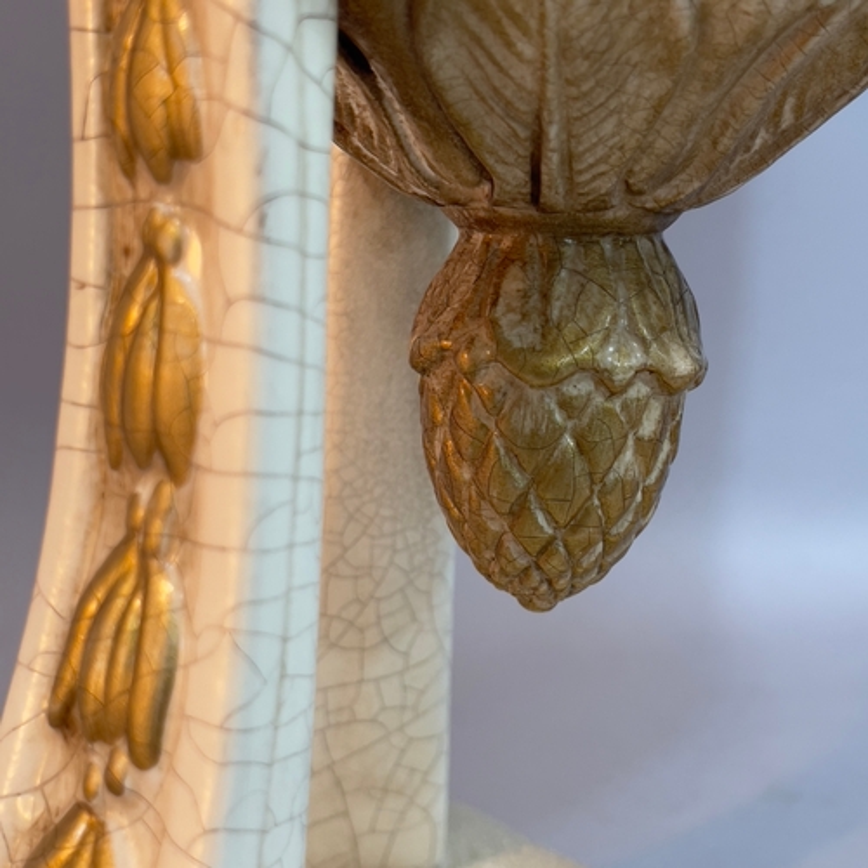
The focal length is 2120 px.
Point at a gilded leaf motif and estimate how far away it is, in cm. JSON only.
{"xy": [125, 644], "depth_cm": 23.9}
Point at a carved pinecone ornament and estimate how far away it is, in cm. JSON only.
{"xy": [554, 401], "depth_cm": 28.2}
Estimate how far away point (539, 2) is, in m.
0.236
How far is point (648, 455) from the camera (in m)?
0.288
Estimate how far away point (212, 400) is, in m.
0.230
